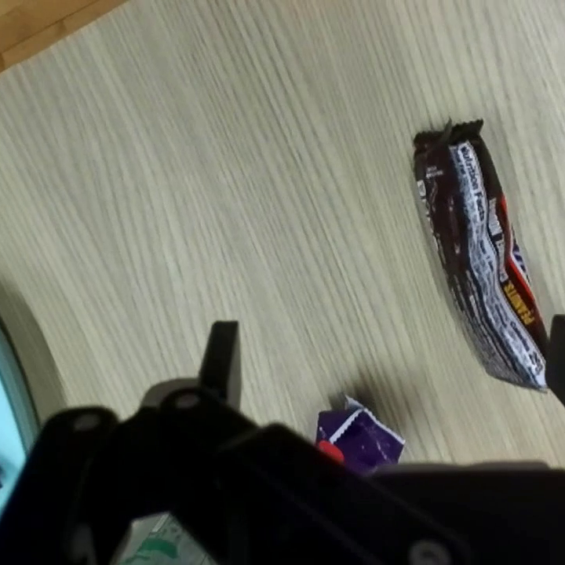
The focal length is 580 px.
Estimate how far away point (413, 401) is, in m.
0.300
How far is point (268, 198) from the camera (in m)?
0.296
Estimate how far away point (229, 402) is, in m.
0.128
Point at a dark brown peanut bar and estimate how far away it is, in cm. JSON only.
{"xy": [479, 260], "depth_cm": 24.8}
